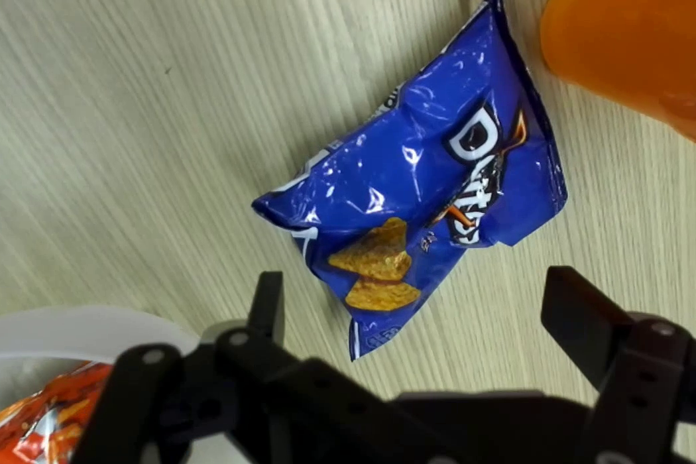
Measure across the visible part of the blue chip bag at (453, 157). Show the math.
Physical size ~ 13.2 cm
Edges: (308, 267), (538, 94)
Apparent size = sqrt((538 - 308)**2 + (267 - 94)**2) = 288 px
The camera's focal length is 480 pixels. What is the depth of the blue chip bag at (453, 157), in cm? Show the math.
Distance = focal length * physical size / apparent size = 480 * 13.2 / 288 = 22.0 cm
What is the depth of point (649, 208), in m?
0.289
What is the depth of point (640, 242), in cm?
29.9
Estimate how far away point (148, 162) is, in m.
0.235
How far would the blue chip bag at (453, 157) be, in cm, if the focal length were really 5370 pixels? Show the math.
Distance = focal length * physical size / apparent size = 5370 * 13.2 / 288 = 246.1 cm
